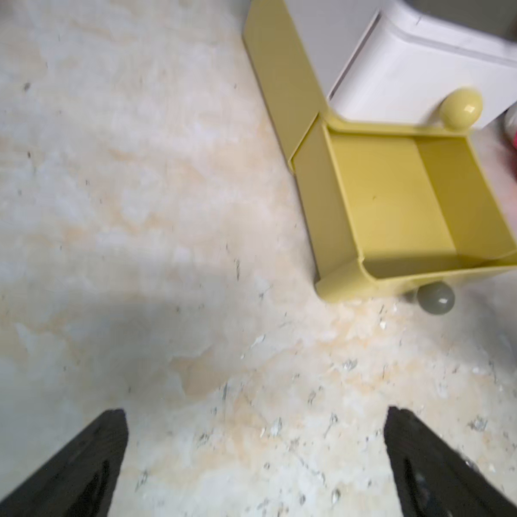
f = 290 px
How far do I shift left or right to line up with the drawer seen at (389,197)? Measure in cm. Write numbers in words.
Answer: right by fifteen centimetres
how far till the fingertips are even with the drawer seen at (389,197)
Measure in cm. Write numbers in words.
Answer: twenty-six centimetres
